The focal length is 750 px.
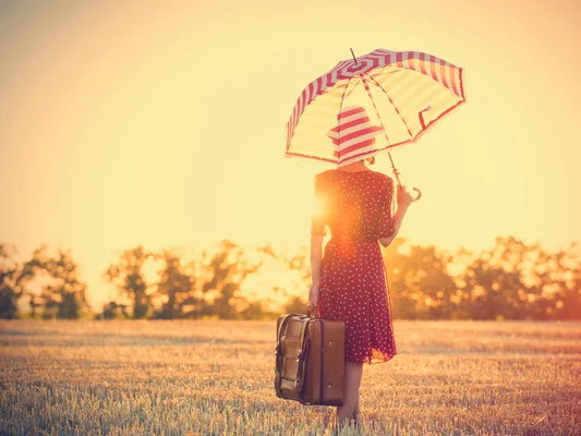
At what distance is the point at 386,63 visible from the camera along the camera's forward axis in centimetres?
616

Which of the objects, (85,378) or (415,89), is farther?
(85,378)

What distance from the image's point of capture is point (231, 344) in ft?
57.5

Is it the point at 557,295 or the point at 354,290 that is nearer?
the point at 354,290

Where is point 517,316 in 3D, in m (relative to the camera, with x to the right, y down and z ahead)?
(11.22, 4.88, 37.11)

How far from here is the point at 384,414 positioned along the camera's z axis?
24.0 feet

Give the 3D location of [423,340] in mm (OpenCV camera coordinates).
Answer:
(3394, 3130, 19185)

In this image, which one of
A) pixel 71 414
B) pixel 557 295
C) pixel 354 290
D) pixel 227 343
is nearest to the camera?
pixel 354 290

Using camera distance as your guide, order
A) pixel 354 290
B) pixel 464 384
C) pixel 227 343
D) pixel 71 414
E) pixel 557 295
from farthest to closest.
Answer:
pixel 557 295, pixel 227 343, pixel 464 384, pixel 71 414, pixel 354 290

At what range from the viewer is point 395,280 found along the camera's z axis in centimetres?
4117

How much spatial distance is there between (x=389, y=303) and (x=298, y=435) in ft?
4.20

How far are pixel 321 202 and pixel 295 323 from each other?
1.00m

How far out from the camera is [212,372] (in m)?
11.3

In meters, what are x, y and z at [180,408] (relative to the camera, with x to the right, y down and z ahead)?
(-1.11, 1.92, 7.64)

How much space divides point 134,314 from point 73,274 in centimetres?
477

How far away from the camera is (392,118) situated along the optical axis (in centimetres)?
654

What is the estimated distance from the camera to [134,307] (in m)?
38.9

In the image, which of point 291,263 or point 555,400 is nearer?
point 555,400

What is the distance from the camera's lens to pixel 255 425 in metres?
6.53

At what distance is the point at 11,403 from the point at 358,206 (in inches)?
181

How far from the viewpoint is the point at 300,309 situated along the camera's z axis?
124 feet

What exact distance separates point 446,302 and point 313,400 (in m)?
34.3

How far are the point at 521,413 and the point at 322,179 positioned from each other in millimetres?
3318
